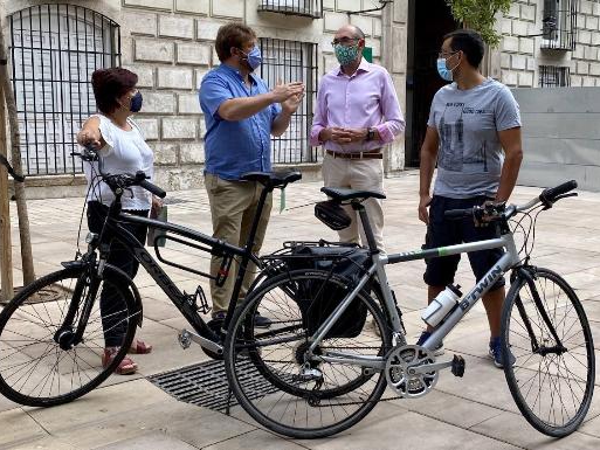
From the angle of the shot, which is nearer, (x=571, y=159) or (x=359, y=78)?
(x=359, y=78)

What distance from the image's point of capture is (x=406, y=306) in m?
6.31

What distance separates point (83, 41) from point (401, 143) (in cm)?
798

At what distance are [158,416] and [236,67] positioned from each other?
2168mm

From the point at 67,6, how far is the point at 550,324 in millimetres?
11013

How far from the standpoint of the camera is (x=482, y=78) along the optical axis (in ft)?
14.8

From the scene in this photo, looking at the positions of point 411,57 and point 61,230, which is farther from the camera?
point 411,57

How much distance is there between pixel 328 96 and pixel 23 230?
2517mm

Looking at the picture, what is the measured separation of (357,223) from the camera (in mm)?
5484

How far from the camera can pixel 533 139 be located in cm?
1605

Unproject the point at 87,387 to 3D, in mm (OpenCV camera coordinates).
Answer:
(-1092, 835, 4290)

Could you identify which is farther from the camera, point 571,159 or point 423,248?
point 571,159

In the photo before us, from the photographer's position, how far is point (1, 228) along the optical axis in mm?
6225

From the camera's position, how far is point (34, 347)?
4.37m

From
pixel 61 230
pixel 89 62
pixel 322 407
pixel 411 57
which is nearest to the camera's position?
pixel 322 407

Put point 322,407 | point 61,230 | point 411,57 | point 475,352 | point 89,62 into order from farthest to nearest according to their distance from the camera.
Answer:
point 411,57 → point 89,62 → point 61,230 → point 475,352 → point 322,407

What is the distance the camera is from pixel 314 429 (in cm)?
369

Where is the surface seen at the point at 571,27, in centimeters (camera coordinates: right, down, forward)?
(766, -558, 2326)

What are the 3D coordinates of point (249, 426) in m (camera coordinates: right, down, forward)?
(-0.23, 0.94, 3.89)

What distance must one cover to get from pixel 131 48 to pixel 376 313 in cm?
1110

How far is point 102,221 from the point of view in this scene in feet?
14.3

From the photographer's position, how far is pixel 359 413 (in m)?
3.77

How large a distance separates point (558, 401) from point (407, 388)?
2.94 ft
